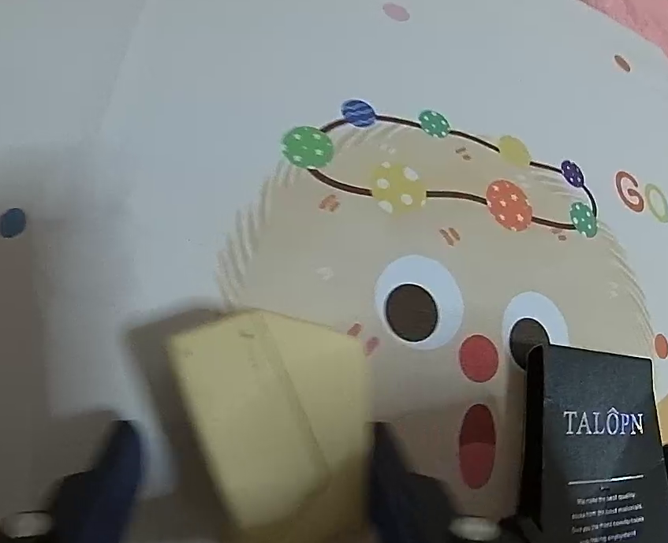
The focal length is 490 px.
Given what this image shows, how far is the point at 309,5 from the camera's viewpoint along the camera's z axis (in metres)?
0.187

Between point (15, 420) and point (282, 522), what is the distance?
0.079 m

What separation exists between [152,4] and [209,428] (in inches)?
6.68

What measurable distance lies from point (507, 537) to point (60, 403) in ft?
0.377

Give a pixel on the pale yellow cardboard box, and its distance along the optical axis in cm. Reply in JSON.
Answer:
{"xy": [273, 433], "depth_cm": 10.3}

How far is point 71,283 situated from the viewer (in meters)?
0.125

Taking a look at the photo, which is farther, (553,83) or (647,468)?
(553,83)

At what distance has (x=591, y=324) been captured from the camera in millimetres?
163

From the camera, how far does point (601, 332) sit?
16.4cm

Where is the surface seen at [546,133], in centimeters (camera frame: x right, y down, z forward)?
(9.5, -6.0, 19.2)

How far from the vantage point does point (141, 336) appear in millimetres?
125

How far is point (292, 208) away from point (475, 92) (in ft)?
0.331

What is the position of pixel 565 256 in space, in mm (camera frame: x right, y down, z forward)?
(89, -7, 171)

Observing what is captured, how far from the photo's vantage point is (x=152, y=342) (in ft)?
0.412

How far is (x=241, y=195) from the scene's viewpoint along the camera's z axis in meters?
0.147

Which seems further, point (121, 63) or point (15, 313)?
point (121, 63)

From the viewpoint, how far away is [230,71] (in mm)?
164

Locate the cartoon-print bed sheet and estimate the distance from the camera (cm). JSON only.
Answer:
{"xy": [103, 94], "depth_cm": 15.0}
